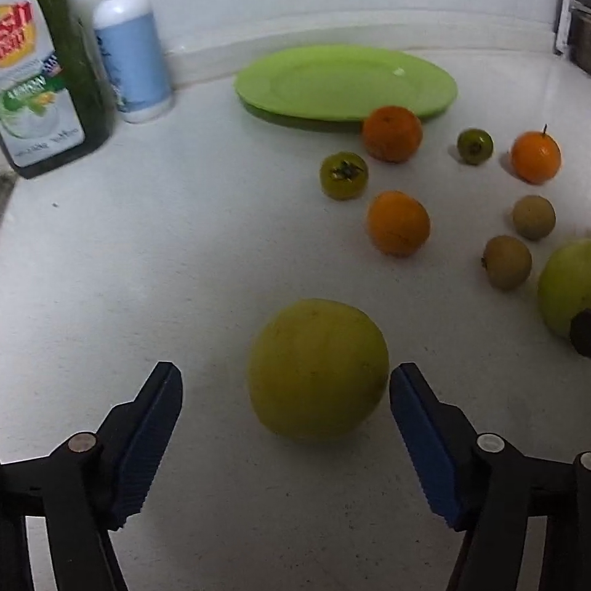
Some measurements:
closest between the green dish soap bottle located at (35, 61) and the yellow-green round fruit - The yellow-green round fruit.
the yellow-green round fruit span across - 4.5 centimetres.
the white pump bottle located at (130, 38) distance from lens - 27.6 centimetres.
